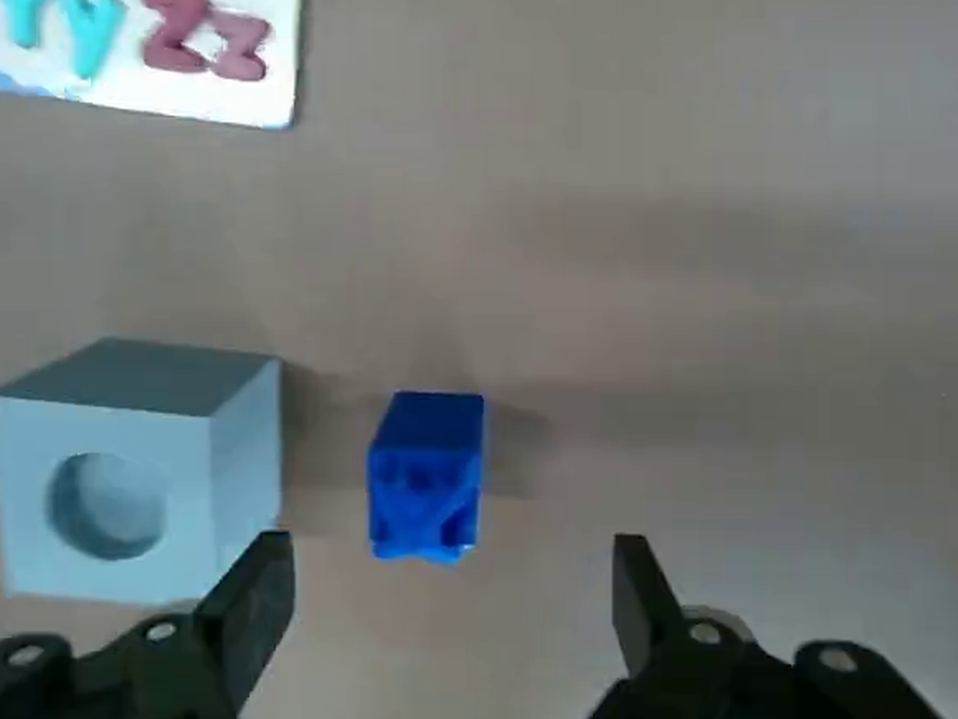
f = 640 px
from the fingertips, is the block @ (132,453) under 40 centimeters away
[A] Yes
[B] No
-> A
